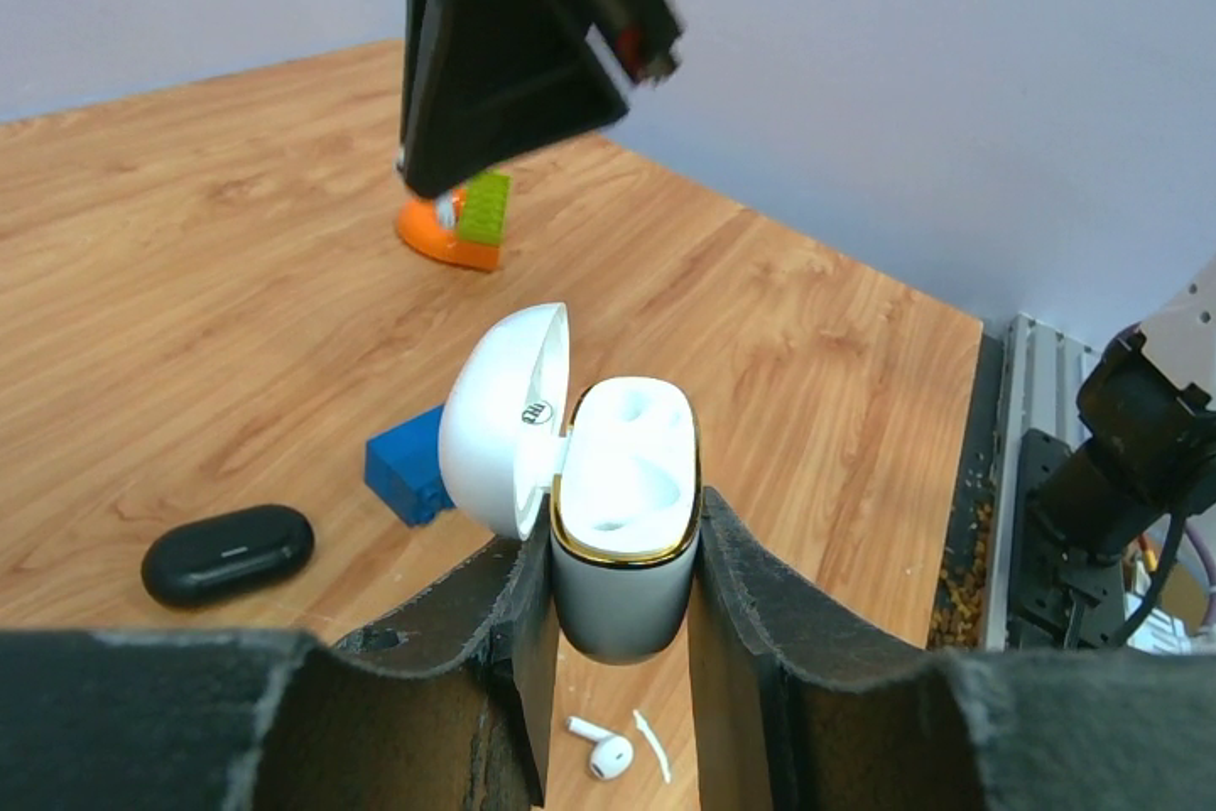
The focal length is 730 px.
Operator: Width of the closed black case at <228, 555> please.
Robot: About 1.4in.
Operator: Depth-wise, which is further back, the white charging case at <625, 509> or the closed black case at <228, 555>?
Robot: The closed black case.
